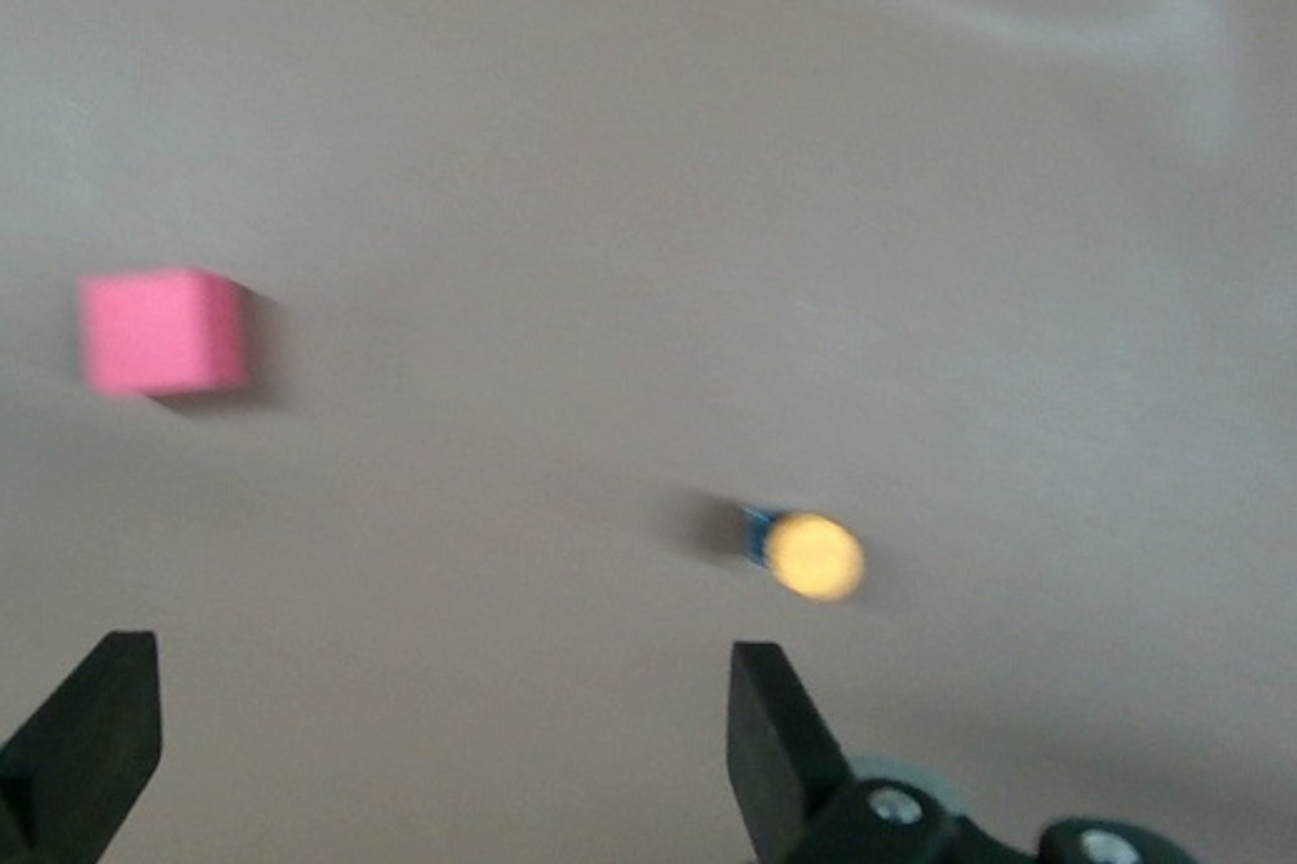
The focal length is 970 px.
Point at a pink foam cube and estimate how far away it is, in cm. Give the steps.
Pixel: (161, 329)
Edges: (83, 338), (240, 326)
Span in the image = √((240 - 83)² + (338 - 326)²) = 157 px
Actual span ≈ 8.1 cm
Distance = focal length × actual span / span in the image = 970 × 8.1 / 157 = 50.0 cm
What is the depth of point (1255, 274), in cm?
52.9
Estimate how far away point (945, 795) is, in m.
0.524
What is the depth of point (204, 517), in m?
0.547
